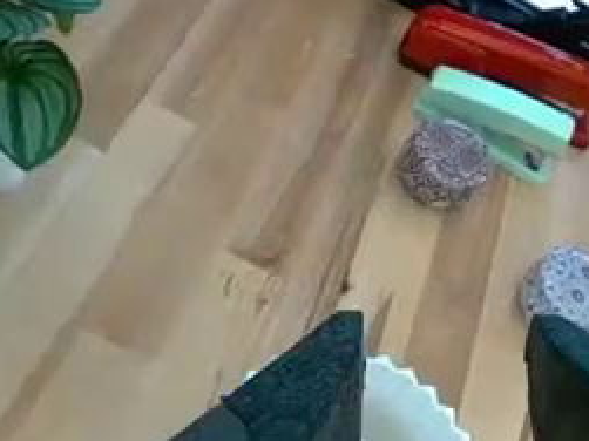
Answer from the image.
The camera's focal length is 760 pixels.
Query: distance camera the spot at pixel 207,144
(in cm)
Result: Roughly 51.2 cm from the viewpoint.
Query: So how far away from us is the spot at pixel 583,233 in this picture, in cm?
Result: About 57.8 cm.
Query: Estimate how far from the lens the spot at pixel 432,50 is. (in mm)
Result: Roughly 601 mm.
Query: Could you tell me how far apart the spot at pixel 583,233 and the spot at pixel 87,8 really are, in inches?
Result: Best guess: 15.5 in.
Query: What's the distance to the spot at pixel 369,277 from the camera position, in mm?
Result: Approximately 494 mm.
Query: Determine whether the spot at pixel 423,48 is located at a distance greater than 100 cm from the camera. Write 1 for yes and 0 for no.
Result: 0
